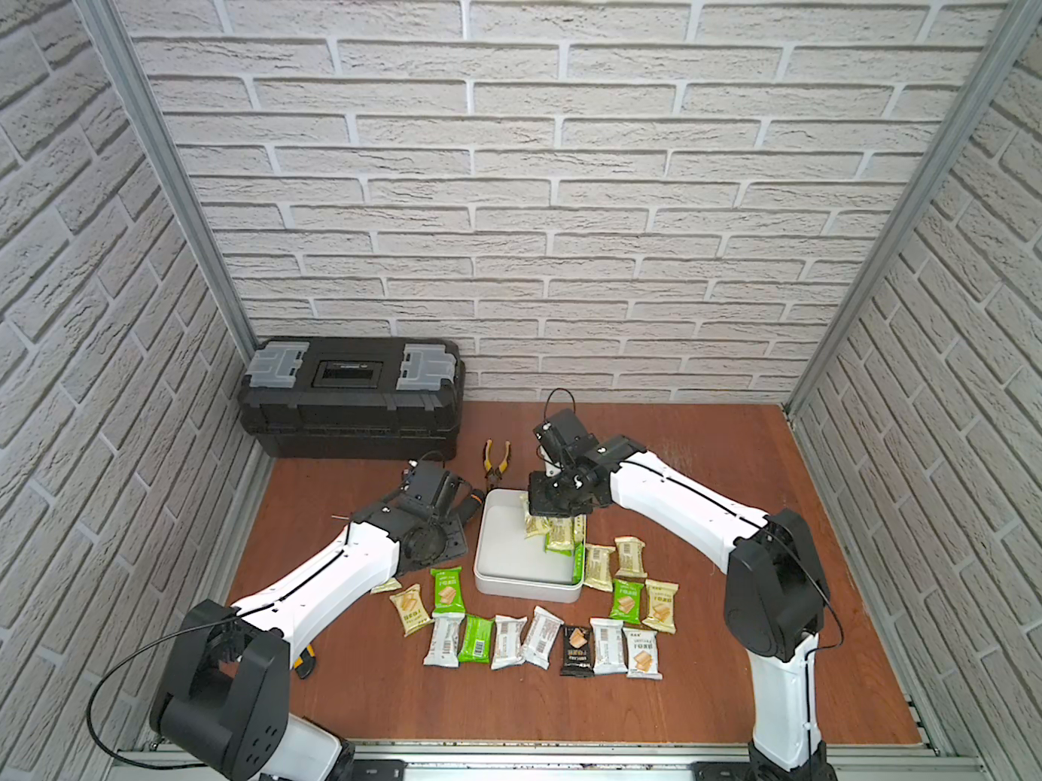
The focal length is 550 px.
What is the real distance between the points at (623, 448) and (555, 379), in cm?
55.7
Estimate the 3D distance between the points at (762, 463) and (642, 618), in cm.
46.3
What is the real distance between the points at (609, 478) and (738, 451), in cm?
61.3
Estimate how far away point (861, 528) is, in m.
1.042
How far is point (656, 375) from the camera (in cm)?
121.7
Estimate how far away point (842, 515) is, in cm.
110.7
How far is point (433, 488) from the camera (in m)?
0.688
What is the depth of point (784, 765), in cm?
63.8
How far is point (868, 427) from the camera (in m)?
1.028
